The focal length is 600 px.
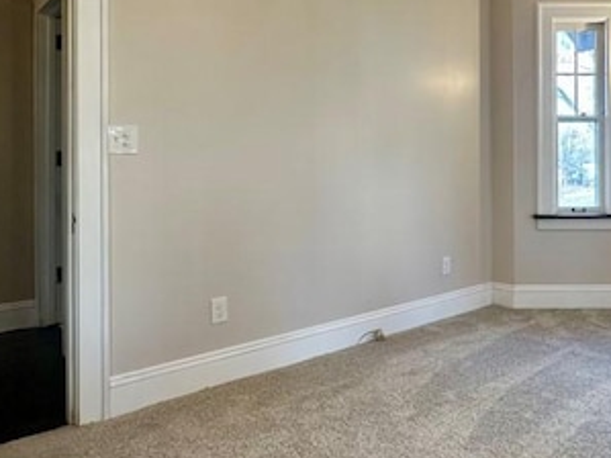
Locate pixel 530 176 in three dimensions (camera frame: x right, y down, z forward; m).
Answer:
(1.66, -0.38, 4.18)

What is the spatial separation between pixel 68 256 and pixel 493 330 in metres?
2.42

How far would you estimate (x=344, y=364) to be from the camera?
335 cm

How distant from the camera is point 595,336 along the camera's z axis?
3.48m

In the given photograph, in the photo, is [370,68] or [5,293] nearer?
[370,68]

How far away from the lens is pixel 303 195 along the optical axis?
11.3ft

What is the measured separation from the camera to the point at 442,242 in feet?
13.5

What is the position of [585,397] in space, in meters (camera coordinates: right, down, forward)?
(1.29, 0.78, 2.64)

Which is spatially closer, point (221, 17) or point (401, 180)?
point (221, 17)

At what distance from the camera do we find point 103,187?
111 inches

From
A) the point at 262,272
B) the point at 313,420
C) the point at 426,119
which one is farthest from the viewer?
the point at 426,119

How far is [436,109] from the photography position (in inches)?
157

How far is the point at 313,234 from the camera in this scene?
3494 millimetres

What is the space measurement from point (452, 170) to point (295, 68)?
1.43m

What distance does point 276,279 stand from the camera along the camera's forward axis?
3.38m

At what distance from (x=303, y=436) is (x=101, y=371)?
942 mm

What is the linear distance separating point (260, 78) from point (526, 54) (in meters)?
2.09

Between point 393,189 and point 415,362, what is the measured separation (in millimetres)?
1118

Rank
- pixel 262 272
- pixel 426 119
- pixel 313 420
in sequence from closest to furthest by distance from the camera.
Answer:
1. pixel 313 420
2. pixel 262 272
3. pixel 426 119

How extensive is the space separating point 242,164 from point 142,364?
3.37 feet

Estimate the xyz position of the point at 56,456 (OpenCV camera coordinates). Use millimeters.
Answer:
(-874, 823, 2602)

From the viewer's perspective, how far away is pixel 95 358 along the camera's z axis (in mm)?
2884

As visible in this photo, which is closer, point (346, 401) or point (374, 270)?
point (346, 401)
